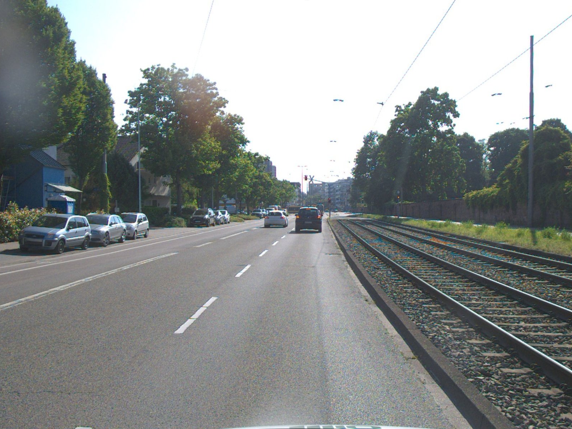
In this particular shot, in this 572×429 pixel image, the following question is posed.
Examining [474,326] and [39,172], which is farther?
[39,172]

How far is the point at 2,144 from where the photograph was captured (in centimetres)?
2970

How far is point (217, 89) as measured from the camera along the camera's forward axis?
190 ft

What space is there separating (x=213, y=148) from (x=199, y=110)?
394 centimetres

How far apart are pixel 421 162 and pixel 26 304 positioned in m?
67.6

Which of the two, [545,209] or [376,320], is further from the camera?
[545,209]

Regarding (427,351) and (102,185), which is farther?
(102,185)

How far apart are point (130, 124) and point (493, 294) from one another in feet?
172

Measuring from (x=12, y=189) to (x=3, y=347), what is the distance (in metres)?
30.5

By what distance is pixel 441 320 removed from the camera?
8101mm

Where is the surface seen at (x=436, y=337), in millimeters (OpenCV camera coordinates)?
(1765, 1373, 6709)

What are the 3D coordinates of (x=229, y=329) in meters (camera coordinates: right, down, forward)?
(-0.74, 1.43, 7.62)

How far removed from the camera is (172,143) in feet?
190

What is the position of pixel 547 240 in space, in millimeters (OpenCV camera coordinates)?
(9121, 857, 19820)

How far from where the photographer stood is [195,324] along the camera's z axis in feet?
25.8

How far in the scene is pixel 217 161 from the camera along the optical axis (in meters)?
69.8

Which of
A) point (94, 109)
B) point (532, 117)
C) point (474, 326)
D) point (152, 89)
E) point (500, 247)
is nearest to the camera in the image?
point (474, 326)

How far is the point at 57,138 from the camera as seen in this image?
30.7m

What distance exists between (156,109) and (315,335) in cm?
5217

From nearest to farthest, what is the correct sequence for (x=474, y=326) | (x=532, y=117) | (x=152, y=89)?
1. (x=474, y=326)
2. (x=532, y=117)
3. (x=152, y=89)

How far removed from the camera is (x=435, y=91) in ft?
254

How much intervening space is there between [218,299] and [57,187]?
92.9ft

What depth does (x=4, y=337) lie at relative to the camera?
7.06m
